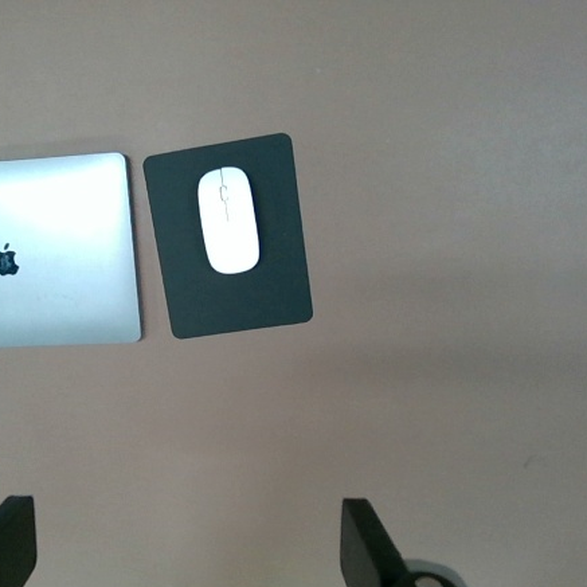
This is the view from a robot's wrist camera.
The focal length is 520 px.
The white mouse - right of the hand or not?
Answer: Yes
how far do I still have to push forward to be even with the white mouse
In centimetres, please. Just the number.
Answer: 41.3
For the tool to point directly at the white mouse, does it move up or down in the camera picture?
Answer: up
